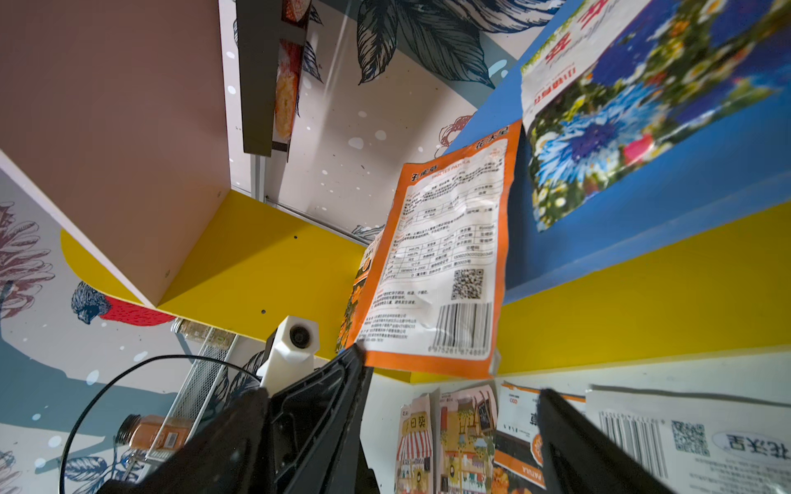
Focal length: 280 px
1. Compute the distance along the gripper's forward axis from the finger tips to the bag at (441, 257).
To be level with the bag at (441, 257), the gripper must still advance 8.1 centimetres.
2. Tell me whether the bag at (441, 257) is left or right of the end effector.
The lateral correction needed for the bag at (441, 257) is to the right.
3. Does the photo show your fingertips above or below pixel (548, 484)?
The fingertips appear above pixel (548, 484) in the photo.
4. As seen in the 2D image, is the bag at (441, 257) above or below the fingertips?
The bag at (441, 257) appears above the fingertips in the 2D image.
